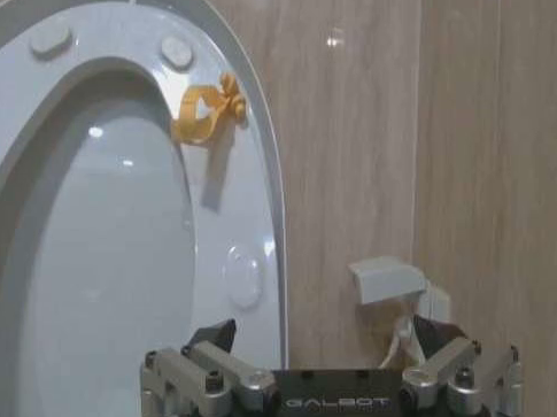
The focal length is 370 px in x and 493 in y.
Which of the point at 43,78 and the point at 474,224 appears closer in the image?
the point at 43,78

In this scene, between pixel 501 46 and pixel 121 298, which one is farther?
pixel 501 46

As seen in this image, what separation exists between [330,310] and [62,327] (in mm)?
386

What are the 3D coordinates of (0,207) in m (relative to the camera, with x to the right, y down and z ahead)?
(-0.278, -0.001, 0.395)

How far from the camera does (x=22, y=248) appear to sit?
399 mm

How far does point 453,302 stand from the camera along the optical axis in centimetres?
59.5

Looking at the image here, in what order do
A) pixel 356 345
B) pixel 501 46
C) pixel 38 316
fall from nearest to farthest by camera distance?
1. pixel 38 316
2. pixel 501 46
3. pixel 356 345

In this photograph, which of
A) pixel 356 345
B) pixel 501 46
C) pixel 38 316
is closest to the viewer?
pixel 38 316

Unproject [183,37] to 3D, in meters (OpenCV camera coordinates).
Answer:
(-0.109, -0.148, 0.440)

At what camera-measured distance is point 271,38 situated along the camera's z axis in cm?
66.4

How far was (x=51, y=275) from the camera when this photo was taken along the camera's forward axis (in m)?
0.41

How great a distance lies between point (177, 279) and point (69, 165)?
15.3 centimetres

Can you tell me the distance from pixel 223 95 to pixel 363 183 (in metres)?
0.34

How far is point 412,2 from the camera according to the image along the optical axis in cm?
68.9

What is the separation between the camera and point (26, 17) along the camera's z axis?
43.9 centimetres

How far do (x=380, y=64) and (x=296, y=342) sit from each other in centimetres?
40.5

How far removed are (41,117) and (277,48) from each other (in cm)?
38.1

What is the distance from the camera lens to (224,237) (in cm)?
37.0

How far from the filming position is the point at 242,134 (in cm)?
40.4

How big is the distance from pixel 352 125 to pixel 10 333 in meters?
0.52

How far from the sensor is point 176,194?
438mm

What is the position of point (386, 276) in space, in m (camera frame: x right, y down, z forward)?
(0.181, 0.086, 0.607)

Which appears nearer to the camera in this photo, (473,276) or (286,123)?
(473,276)
